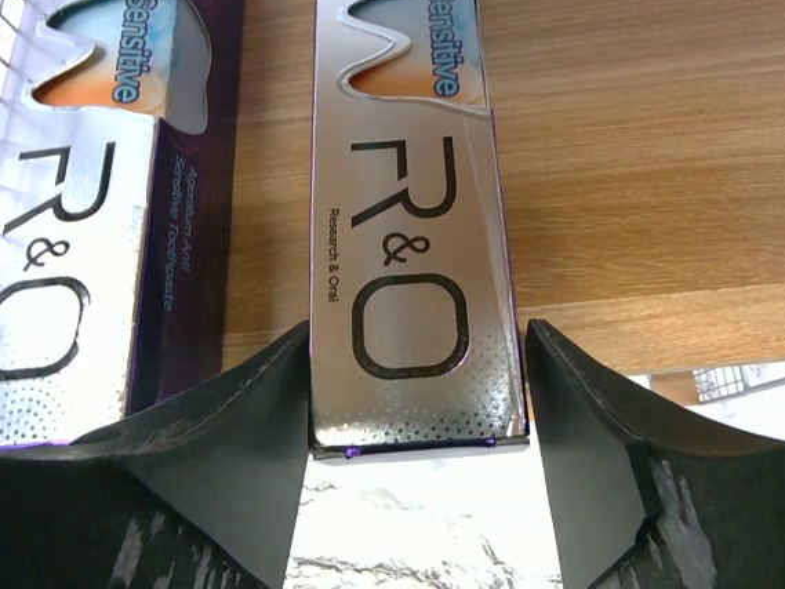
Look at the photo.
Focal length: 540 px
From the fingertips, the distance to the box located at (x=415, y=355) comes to 1.2 inches.
